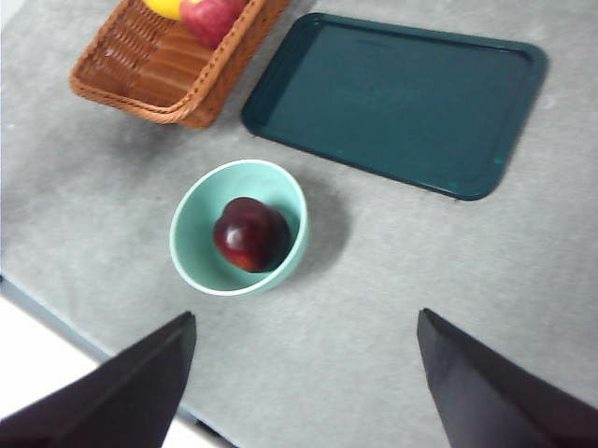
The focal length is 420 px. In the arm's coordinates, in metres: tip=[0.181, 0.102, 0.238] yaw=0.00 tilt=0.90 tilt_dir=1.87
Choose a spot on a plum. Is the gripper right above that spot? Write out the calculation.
Plum: pixel (250, 234)
Spot straight below the gripper: (409, 395)
Offset right in the picture ≈ -0.101 m
Offset up in the picture ≈ 0.112 m
Picture right, in the arm's axes = (cos(yaw), sin(yaw)) = (cos(0.00), sin(0.00)) = (1.000, 0.000)
Picture up, in the arm's axes = (-sin(yaw), cos(yaw)) = (0.000, 1.000)
Move = offset right * picture right + offset up * picture up = -0.101 * (1.000, 0.000) + 0.112 * (0.000, 1.000) = (-0.101, 0.112) m
Goal = tip + move = (0.181, 0.102) + (-0.101, 0.112) = (0.080, 0.214) m
Length of the move = sqrt((-0.101)^2 + 0.112^2) = 0.151 m
Lined up (within 0.02 m)? 0.151 >= 0.02, so no
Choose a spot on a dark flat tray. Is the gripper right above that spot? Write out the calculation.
Dark flat tray: pixel (402, 98)
Spot straight below the gripper: (409, 395)
Offset right in the picture ≈ 0.021 m
Offset up in the picture ≈ 0.263 m
Picture right, in the arm's axes = (cos(yaw), sin(yaw)) = (cos(0.00), sin(0.00)) = (1.000, 0.000)
Picture up, in the arm's axes = (-sin(yaw), cos(yaw)) = (0.000, 1.000)
Move = offset right * picture right + offset up * picture up = 0.021 * (1.000, 0.000) + 0.263 * (0.000, 1.000) = (0.021, 0.263) m
Goal = tip + move = (0.181, 0.102) + (0.021, 0.263) = (0.202, 0.365) m
Length of the move = sqrt(0.021^2 + 0.263^2) = 0.264 m
Lined up (within 0.02 m)? 0.264 >= 0.02, so no
